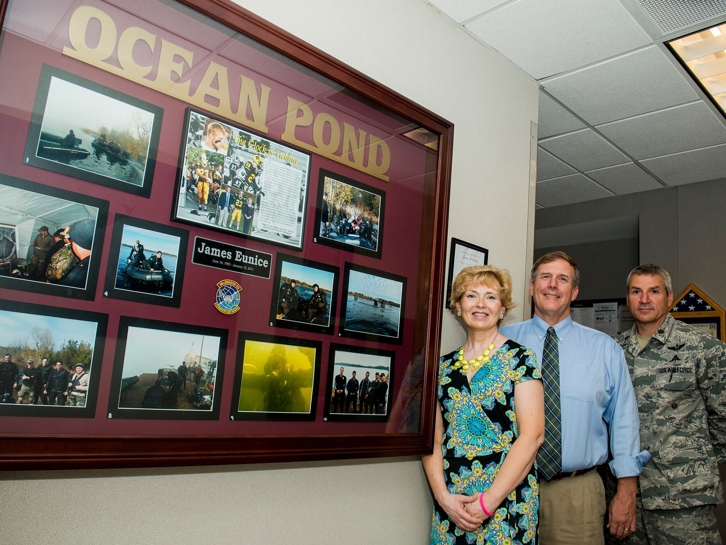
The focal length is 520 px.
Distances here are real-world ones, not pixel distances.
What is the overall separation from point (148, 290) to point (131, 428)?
0.32m

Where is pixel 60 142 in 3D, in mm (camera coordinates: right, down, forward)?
(-656, -282, 1131)

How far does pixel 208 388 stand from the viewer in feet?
4.29

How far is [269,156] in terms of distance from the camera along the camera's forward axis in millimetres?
1475

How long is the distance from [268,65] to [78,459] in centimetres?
111

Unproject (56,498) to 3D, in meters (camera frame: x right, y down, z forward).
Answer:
(-0.67, 0.49, 1.14)

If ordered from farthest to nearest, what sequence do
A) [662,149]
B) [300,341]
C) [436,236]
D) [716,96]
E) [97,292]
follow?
[662,149] → [716,96] → [436,236] → [300,341] → [97,292]

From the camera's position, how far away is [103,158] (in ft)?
3.90

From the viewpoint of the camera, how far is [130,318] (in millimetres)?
1206

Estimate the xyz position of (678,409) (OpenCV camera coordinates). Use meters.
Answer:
(1.54, 0.67, 2.51)

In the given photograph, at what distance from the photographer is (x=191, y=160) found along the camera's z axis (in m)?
1.33

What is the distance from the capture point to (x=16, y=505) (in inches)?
43.1

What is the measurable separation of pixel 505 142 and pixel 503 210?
34 centimetres

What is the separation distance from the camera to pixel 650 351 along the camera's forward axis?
2664 mm

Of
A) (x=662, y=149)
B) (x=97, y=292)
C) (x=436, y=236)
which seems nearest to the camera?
(x=97, y=292)

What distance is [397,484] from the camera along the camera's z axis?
6.00 ft

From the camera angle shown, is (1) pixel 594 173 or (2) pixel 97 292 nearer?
(2) pixel 97 292

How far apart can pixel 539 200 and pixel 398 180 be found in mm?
3351

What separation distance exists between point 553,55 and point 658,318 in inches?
57.0

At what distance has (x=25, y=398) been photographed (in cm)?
106

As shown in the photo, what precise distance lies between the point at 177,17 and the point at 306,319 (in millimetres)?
861

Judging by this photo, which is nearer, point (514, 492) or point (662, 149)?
point (514, 492)
